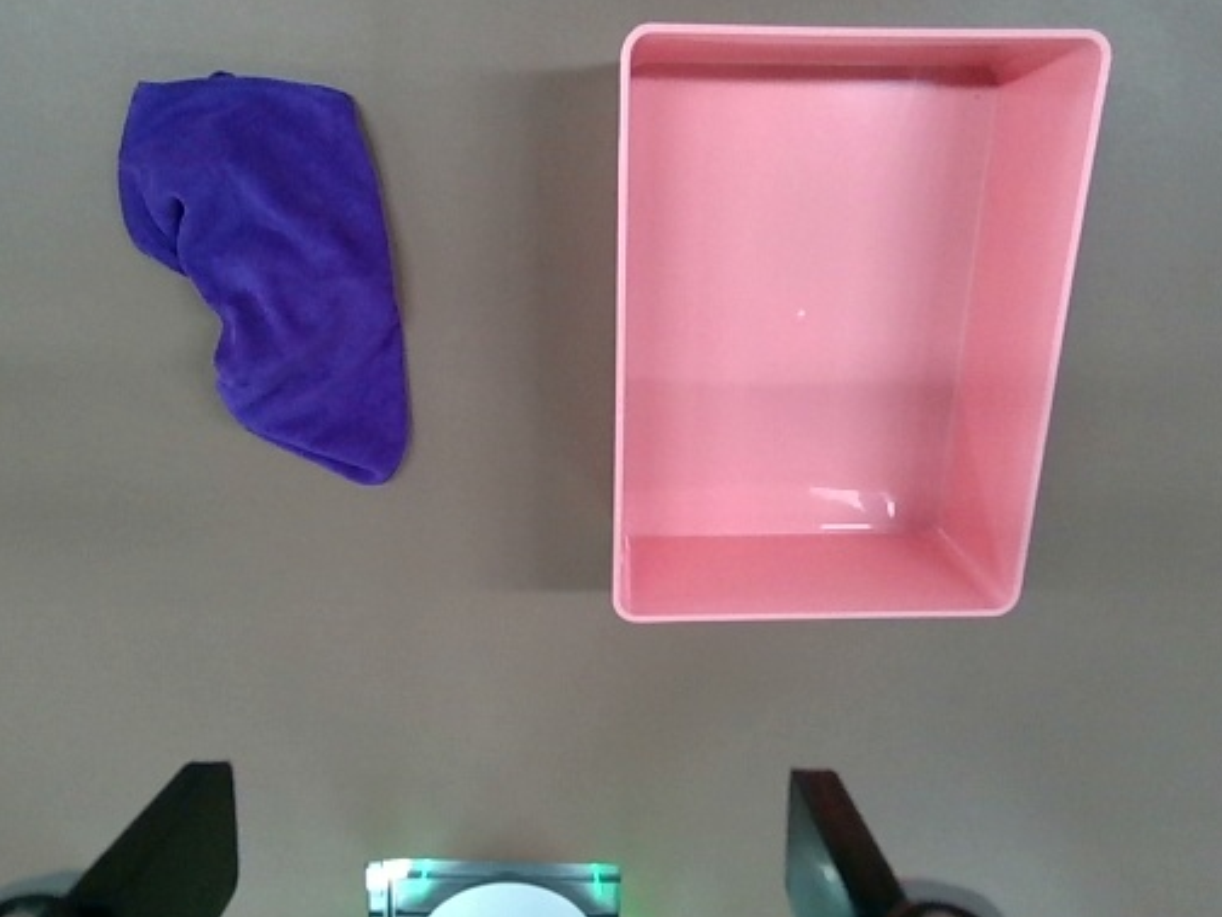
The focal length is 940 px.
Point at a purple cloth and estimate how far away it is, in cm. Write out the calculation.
Location: (246, 173)
Edges: (233, 75), (286, 447)
Size in the image = √((286 − 233)² + (447 − 75)²) = 376 px
Actual size ≈ 22.0 cm
Depth = focal length × actual size ÷ size in the image = 940 × 22.0 ÷ 376 = 55.0 cm
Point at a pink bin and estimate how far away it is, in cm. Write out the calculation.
Location: (854, 200)
Edges: (619, 321), (1062, 329)
Size in the image = √((1062 − 619)² + (329 − 321)²) = 443 px
Actual size ≈ 25.1 cm
Depth = focal length × actual size ÷ size in the image = 940 × 25.1 ÷ 443 = 53.3 cm
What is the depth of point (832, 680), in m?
0.681
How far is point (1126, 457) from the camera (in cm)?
63.1
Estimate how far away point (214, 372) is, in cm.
59.4
